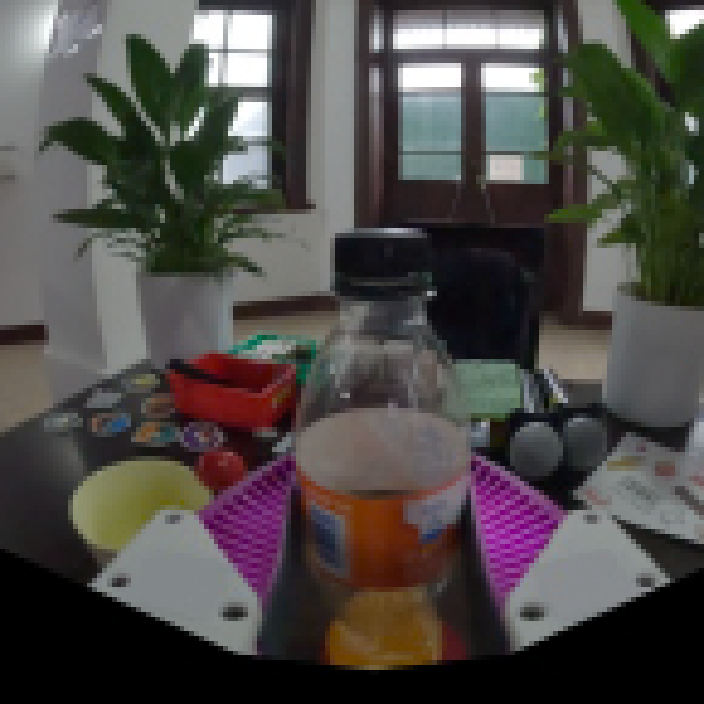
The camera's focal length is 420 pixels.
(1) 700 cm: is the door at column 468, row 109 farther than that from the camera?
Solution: No
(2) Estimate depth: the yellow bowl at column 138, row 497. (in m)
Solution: Approximately 0.261 m
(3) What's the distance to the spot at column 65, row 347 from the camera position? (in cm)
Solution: Approximately 133.1 cm
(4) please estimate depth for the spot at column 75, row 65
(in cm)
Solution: Approximately 94.8 cm
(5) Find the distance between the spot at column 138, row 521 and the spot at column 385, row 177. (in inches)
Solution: Approximately 139.6 in
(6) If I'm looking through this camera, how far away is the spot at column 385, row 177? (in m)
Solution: Approximately 3.389 m
